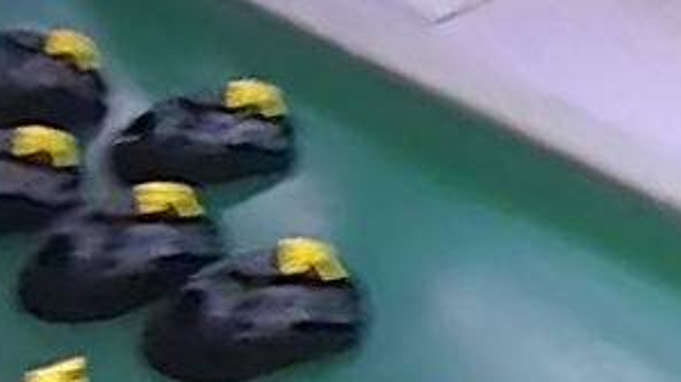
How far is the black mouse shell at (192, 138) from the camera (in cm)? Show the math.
Opposite edges: (109, 152), (293, 121)
Physical span ~ 11.3 cm
Span in the image = sqrt((293 - 109)**2 + (152 - 121)**2) = 187 px
Focal length ~ 1330 px
Distance from the camera = focal length * physical span / span in the image = 1330 * 11.3 / 187 = 80.4 cm
